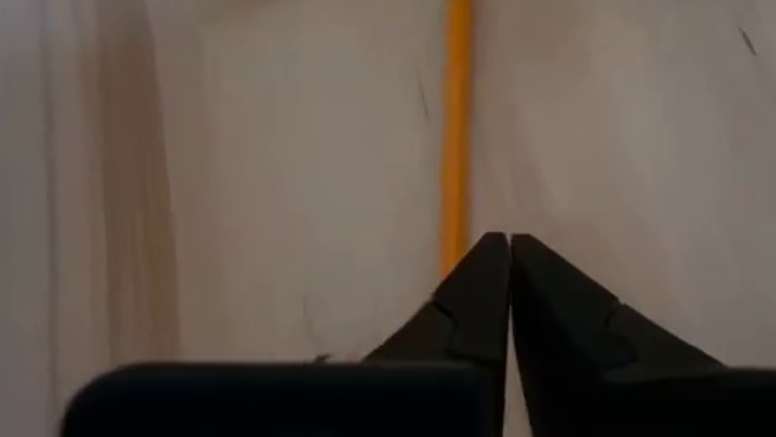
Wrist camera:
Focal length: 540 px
how far do I still have to push forward to be even with the orange pencil at (460, 5)
Approximately 8.1cm
How far left or right of the fingertips is the orange pencil at (460, 5)?
1.2cm left
Find the gripper-frame vertical offset from the pointing axis to the orange pencil at (460, 5).
4.6cm up
